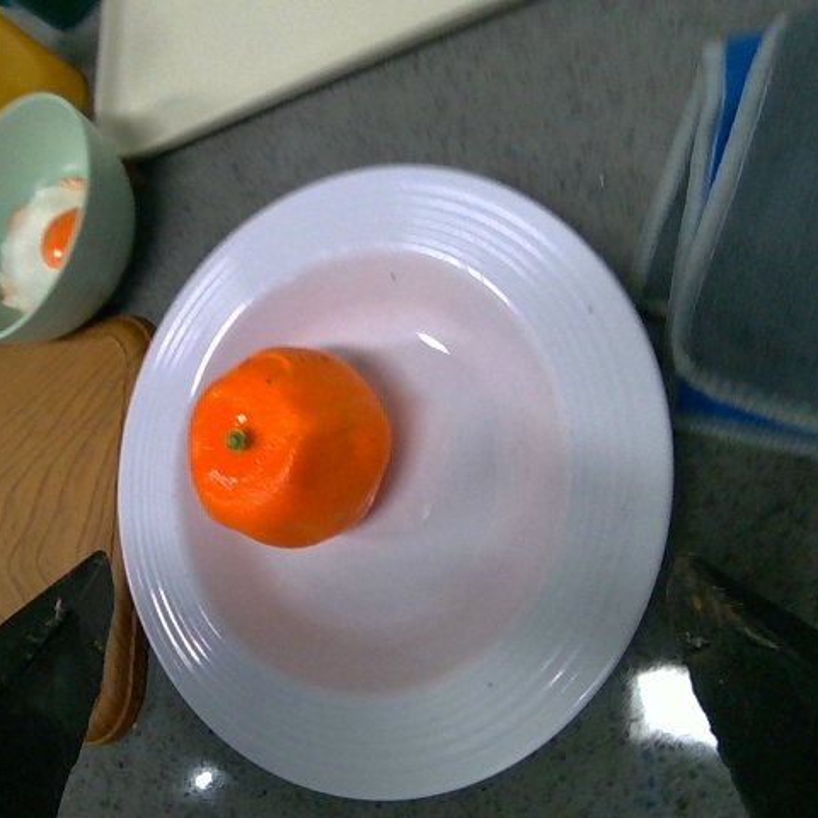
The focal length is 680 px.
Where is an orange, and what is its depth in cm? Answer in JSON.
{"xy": [292, 433], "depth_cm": 21.8}
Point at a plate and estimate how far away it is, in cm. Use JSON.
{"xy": [391, 660], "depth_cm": 23.6}
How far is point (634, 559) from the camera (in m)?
0.190
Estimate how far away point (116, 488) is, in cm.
32.4
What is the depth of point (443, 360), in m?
0.254
